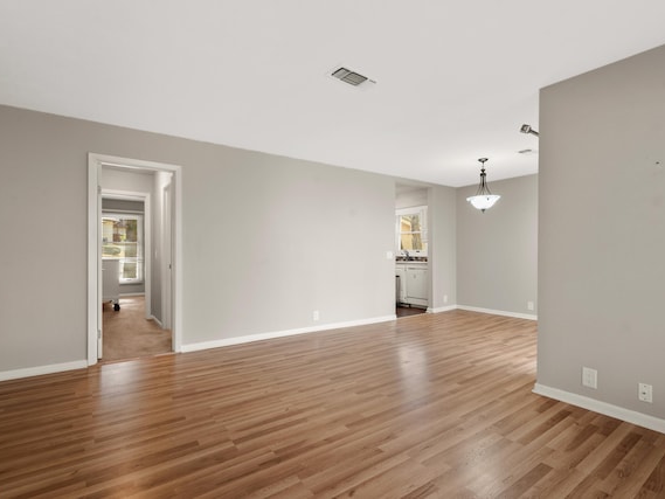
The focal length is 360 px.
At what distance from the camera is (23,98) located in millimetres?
3348

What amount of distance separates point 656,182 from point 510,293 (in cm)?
466

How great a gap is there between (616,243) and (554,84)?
1.41 metres

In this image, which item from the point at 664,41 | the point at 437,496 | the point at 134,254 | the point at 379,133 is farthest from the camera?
the point at 134,254

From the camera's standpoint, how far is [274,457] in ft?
6.88

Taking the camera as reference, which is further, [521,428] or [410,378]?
[410,378]

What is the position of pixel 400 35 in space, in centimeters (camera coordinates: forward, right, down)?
(229, 44, -139)

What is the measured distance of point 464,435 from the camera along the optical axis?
230 centimetres

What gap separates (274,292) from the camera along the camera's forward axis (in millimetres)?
5091

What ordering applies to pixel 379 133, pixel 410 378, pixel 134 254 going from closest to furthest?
1. pixel 410 378
2. pixel 379 133
3. pixel 134 254

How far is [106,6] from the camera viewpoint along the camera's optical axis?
2070mm

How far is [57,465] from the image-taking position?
6.76ft

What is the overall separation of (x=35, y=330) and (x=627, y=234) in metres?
5.22

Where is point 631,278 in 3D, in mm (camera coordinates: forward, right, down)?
(2455, 2130, 208)

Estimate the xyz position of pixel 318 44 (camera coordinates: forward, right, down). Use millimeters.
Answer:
(2423, -93, -1391)

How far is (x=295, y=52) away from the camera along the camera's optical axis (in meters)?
2.51

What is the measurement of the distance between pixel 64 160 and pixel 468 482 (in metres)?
4.48

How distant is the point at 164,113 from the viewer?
12.0 ft

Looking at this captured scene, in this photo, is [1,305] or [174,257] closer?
[1,305]

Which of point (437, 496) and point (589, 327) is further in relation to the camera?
point (589, 327)

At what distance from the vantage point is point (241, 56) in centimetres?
259

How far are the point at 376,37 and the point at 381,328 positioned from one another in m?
4.25

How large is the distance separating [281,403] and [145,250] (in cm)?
536
